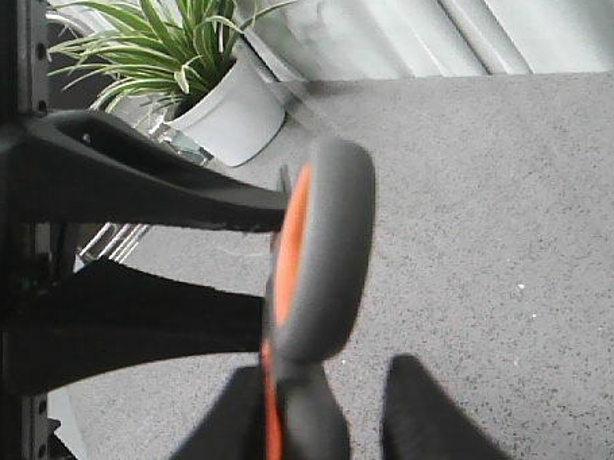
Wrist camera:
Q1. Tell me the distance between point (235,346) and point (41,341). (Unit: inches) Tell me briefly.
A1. Measured point to point, point (235,346) and point (41,341) are 2 in apart.

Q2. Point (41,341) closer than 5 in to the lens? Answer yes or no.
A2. No.

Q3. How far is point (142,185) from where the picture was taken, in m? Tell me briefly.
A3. Point (142,185) has a depth from the camera of 0.18 m.

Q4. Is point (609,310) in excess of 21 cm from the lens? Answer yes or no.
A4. Yes.

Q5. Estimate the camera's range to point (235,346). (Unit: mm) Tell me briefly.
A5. Point (235,346) lies at roughly 200 mm from the camera.

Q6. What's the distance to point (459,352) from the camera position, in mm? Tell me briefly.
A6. The range from the camera to point (459,352) is 502 mm.

